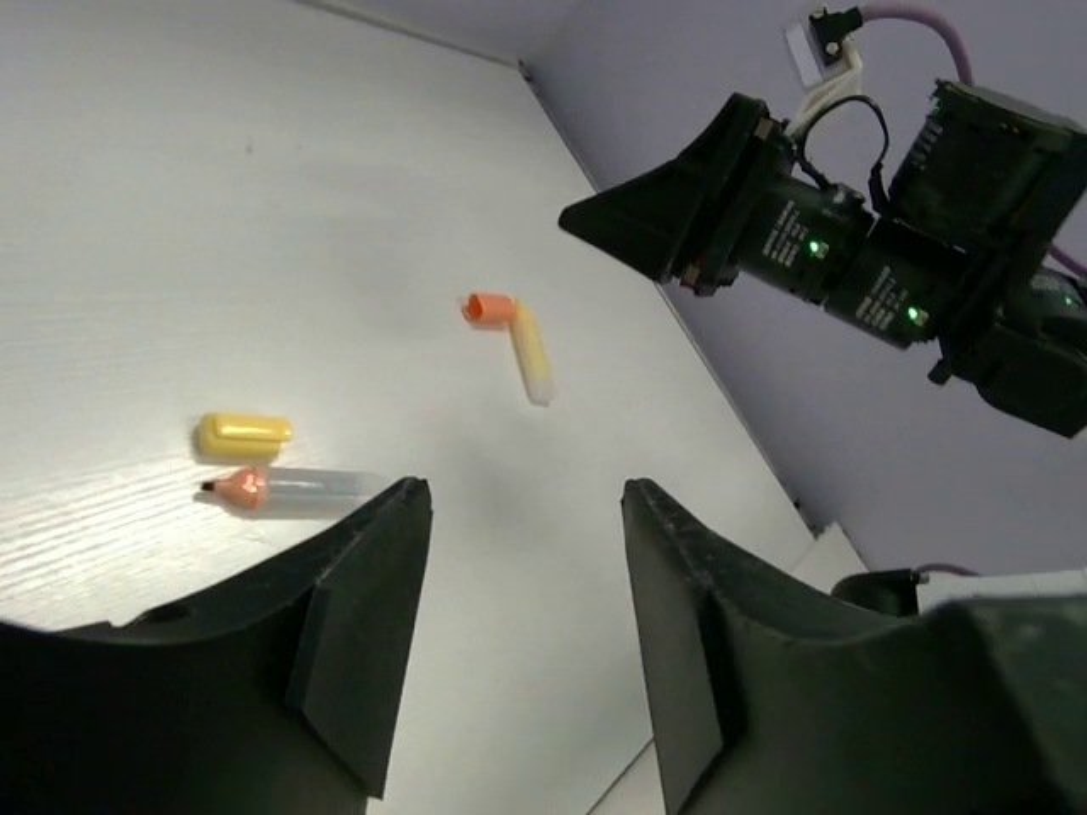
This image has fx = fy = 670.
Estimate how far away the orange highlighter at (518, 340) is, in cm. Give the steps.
Actual span ≈ 9.8 cm
Endpoints: (482, 294), (555, 388)
Span in the image = √((555 - 482)² + (388 - 294)²) = 119 px
Distance = focal length · actual span / span in the image = 670 · 9.8 / 119 = 55.2 cm
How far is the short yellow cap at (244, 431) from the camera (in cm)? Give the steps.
Actual span ≈ 2.3 cm
Endpoints: (243, 457), (245, 415)
Span in the image = √((245 - 243)² + (457 - 415)²) = 42 px
Distance = focal length · actual span / span in the image = 670 · 2.3 / 42 = 36.7 cm
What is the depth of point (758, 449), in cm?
76.3
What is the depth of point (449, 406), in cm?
47.9
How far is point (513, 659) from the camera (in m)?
0.409
